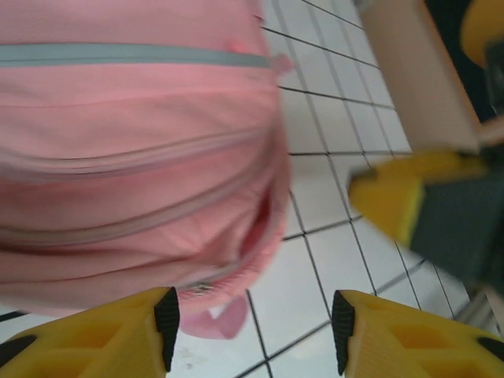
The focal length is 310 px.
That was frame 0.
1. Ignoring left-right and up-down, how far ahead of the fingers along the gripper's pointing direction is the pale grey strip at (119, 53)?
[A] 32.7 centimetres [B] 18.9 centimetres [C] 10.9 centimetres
[C] 10.9 centimetres
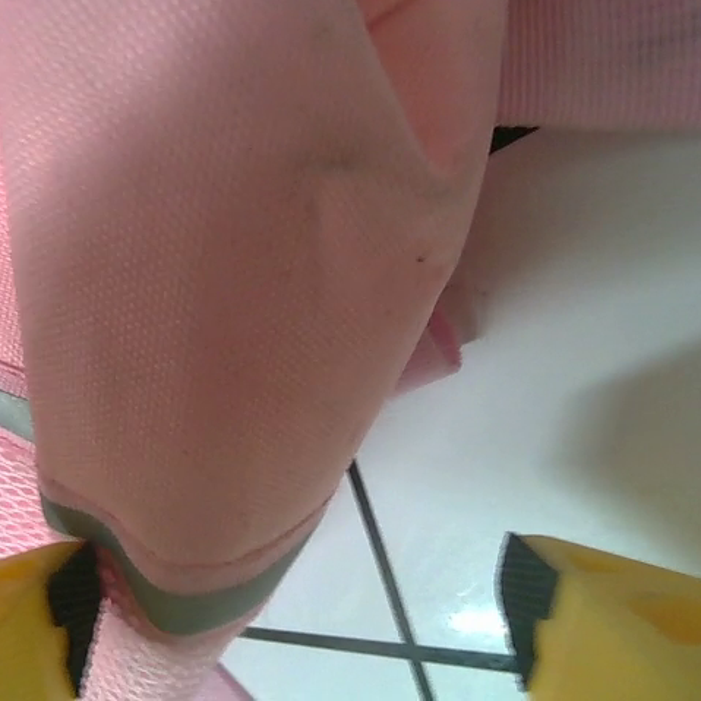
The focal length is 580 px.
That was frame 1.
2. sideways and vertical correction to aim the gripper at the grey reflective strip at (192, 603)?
Left: 1.7 centimetres; down: 0.2 centimetres
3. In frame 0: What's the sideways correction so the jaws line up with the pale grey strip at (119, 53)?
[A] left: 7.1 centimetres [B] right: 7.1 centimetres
[A] left: 7.1 centimetres
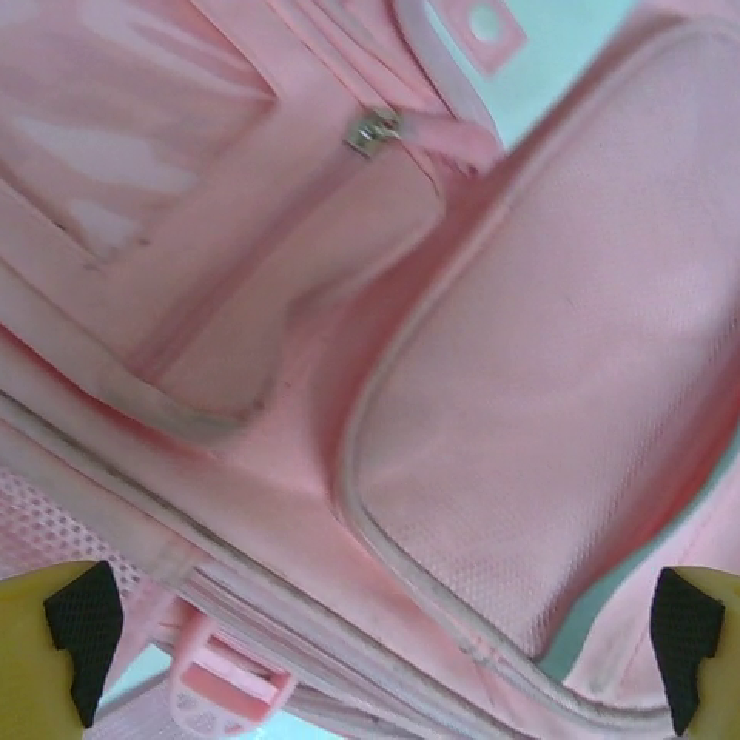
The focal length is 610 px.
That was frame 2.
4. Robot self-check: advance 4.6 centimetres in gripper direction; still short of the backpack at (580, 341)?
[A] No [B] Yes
[B] Yes
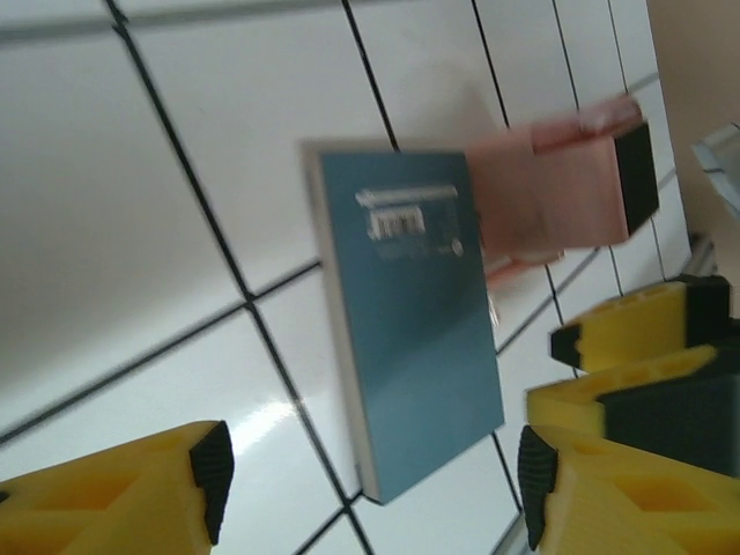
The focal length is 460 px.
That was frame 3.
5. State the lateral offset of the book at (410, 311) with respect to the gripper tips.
Right: 1.7 centimetres
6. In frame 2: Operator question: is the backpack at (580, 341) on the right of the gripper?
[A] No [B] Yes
[B] Yes
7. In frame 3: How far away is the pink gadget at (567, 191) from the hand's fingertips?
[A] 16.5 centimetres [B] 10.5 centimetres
[A] 16.5 centimetres
